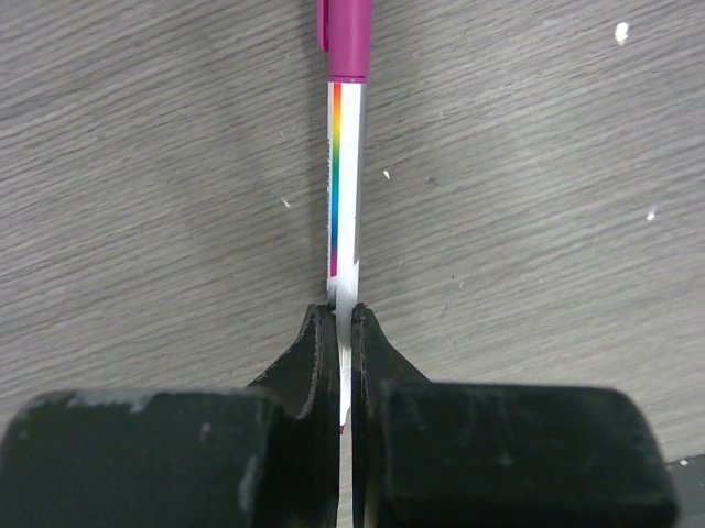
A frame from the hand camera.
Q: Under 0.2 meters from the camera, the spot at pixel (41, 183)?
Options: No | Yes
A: Yes
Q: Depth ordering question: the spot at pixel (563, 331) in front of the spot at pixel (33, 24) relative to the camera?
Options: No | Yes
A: No
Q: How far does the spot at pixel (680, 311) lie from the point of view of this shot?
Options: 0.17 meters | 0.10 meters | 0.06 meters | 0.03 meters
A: 0.17 meters
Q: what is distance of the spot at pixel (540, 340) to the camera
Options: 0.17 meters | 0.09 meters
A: 0.17 meters
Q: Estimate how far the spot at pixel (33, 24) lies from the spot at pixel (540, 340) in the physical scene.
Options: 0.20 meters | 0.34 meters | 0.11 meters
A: 0.20 meters
